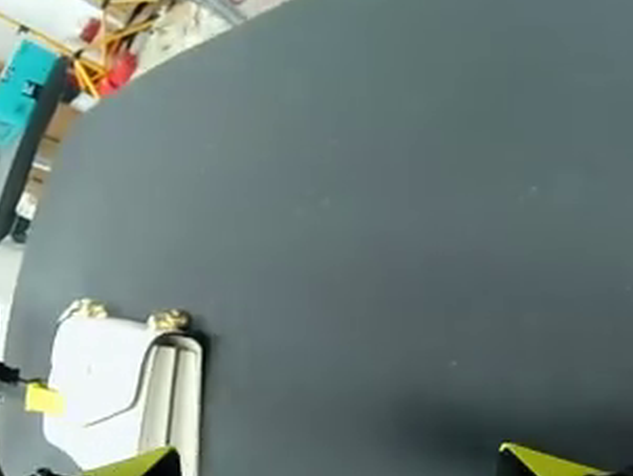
the point at <107, 1> range from camera - 2820mm.
depth at the point at <397, 55> - 302mm.
the point at <437, 139> depth (from camera) - 259mm.
lens-to-point at <145, 82> distance - 586mm.
the point at <160, 185> range from camera - 446mm.
